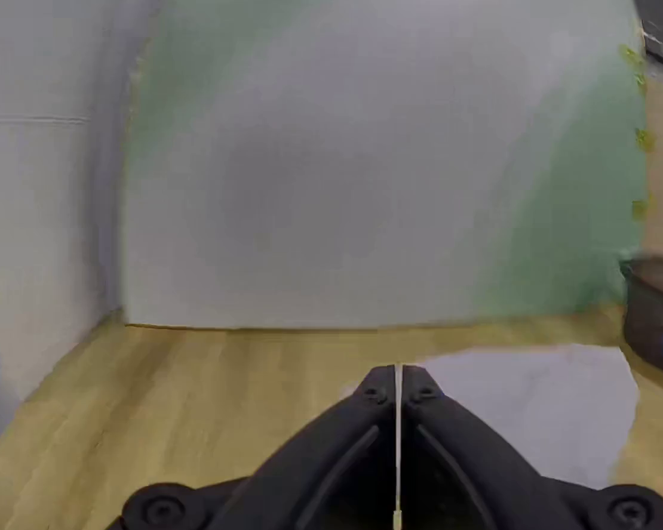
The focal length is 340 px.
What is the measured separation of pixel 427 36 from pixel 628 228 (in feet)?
2.208

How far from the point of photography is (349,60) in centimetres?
48.9

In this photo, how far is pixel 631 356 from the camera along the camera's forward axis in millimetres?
428

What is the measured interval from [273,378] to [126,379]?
21.0cm

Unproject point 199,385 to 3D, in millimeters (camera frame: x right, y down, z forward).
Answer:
(-179, 161, 424)

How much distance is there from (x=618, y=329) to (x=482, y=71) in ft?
1.954

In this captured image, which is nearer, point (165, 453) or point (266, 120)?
point (165, 453)

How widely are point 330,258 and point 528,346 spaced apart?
37.4 cm

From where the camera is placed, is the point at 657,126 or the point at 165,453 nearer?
the point at 165,453

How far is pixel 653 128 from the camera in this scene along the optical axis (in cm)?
56.1

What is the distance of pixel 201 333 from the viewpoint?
550 millimetres

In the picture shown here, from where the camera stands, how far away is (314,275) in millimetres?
567

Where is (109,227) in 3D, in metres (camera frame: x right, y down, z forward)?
(-0.348, -0.047, 0.462)

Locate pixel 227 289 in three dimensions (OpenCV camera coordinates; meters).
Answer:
(-0.174, 0.043, 0.557)

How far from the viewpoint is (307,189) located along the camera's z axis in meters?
0.535

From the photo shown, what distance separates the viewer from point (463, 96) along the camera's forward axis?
51.3cm

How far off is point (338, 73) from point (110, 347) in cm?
57.2

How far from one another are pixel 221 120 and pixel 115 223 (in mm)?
233

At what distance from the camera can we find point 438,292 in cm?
59.5

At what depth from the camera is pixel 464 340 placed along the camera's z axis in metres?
0.544
